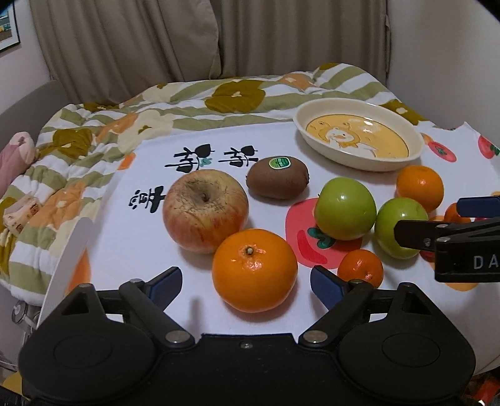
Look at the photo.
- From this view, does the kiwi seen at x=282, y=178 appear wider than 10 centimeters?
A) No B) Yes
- A
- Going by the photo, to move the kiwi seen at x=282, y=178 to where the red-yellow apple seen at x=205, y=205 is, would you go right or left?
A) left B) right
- A
